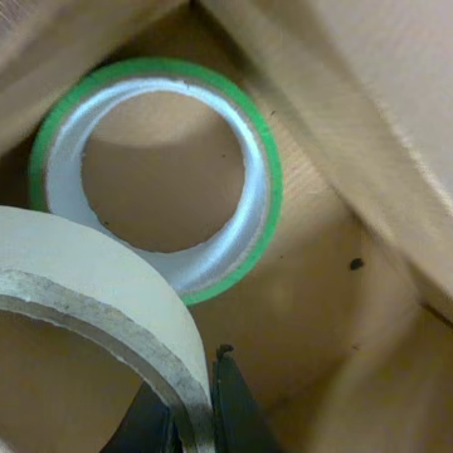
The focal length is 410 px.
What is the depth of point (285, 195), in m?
0.197
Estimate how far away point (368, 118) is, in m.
0.106
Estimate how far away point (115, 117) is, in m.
0.185
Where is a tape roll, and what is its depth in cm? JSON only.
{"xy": [201, 269], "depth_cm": 17.1}
